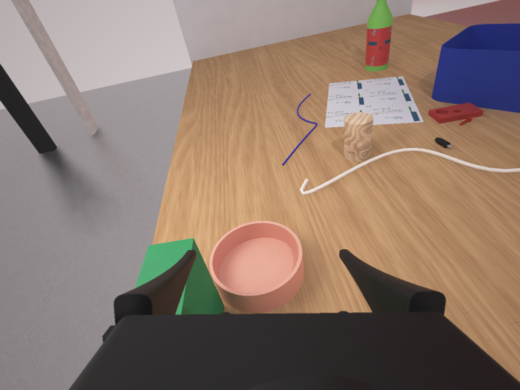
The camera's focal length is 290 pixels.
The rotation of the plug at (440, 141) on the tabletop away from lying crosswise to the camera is 75 degrees.
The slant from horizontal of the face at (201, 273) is 90 degrees.
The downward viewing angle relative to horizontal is 38 degrees.
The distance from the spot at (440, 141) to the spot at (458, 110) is 139 mm.
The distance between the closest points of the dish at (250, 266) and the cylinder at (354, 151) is 238 mm.
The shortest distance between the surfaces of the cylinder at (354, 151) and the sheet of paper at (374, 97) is 99 mm.
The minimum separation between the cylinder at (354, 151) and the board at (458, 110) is 178 mm.
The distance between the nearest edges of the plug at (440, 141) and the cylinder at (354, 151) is 123 mm.
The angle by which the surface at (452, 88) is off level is 90 degrees.
